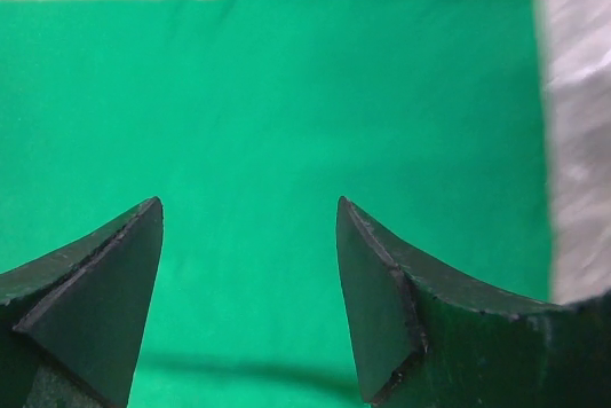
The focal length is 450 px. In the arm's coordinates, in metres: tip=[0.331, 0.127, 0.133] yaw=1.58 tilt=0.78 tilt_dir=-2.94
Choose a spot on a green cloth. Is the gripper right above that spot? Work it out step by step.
Green cloth: at (250, 106)
Where the gripper would land: (294, 162)
Offset right in the picture ≈ -0.026 m
Offset up in the picture ≈ 0.034 m
Picture right, in the arm's axes = (cos(yaw), sin(yaw)) = (cos(1.58), sin(1.58)) = (-0.009, 1.000)
Picture up, in the arm's axes = (-sin(yaw), cos(yaw)) = (-1.000, -0.009)
Move = offset right · picture right + offset up · picture up = -0.026 · (-0.009, 1.000) + 0.034 · (-1.000, -0.009) = (-0.034, -0.026) m
Goal = tip + move = (0.331, 0.127) + (-0.034, -0.026) = (0.297, 0.101) m
Distance to move = √((-0.034)² + (-0.026)²) = 0.043 m
Lined up (within 0.02 m)? 0.043 ≥ 0.02, so no
